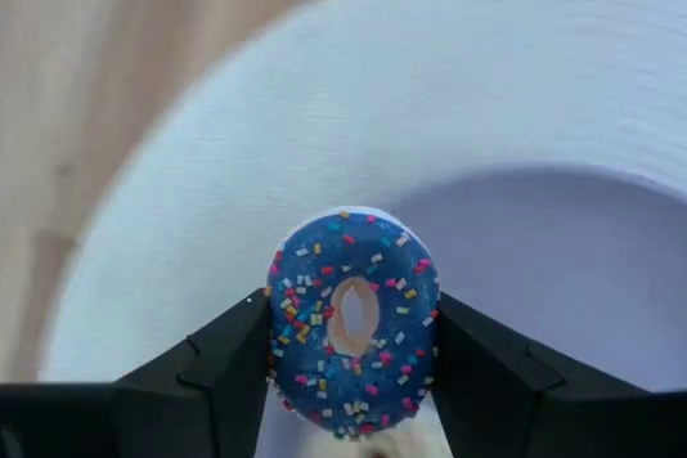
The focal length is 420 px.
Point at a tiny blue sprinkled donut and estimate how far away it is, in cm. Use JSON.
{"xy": [351, 375], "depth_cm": 8.9}
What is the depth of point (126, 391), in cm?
3.7
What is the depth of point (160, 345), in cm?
14.9
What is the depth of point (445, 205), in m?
0.145
